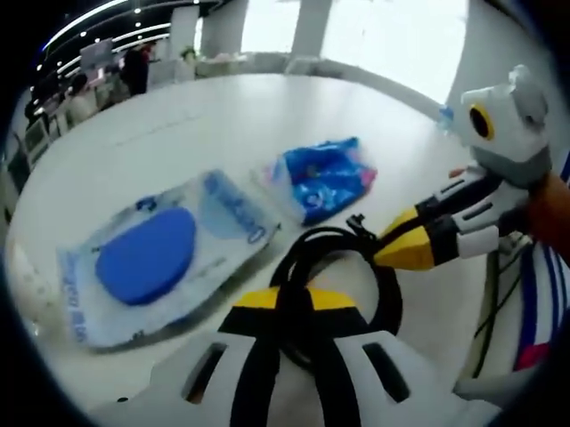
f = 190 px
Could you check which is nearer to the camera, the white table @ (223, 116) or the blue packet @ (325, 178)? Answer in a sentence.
The blue packet is nearer the lens.
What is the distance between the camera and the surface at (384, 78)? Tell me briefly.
160.7 cm from the camera.
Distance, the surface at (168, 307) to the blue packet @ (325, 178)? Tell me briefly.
19.3 cm or so.
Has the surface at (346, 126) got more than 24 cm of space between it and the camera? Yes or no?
yes
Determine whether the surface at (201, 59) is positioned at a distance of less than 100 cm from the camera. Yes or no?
no
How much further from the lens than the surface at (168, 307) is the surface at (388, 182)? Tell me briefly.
15.8 cm, approximately.
